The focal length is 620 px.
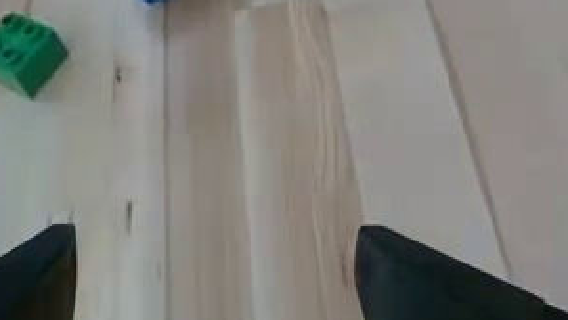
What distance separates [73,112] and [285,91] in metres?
0.102

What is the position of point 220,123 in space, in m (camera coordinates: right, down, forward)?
(-0.029, -0.016, 0.275)

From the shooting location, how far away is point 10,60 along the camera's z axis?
10.97 inches

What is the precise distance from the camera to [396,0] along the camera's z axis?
30.0 centimetres

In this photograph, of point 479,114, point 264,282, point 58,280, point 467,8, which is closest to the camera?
point 58,280

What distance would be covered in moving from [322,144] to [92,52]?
0.129 metres

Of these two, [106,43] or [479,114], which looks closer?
[479,114]

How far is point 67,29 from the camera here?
0.315m

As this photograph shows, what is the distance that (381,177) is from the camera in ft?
0.838

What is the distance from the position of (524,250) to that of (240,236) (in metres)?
0.101

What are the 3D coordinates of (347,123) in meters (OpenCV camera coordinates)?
(0.025, -0.015, 0.269)

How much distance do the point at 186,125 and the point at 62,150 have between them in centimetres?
6.0

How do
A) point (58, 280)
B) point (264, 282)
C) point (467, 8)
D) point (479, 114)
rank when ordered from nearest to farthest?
point (58, 280), point (264, 282), point (479, 114), point (467, 8)

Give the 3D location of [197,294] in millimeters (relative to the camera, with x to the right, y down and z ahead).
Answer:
(-34, 51, 238)

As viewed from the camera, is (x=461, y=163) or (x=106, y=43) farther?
(x=106, y=43)

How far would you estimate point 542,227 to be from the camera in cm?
24.0

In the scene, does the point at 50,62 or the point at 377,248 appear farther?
the point at 50,62

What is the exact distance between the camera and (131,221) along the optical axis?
0.839 ft

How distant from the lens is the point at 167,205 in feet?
0.844

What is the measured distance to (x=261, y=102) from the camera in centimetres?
27.9

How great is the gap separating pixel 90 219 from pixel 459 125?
6.15 inches

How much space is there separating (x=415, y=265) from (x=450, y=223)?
0.156 metres

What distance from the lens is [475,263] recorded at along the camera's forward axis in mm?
235
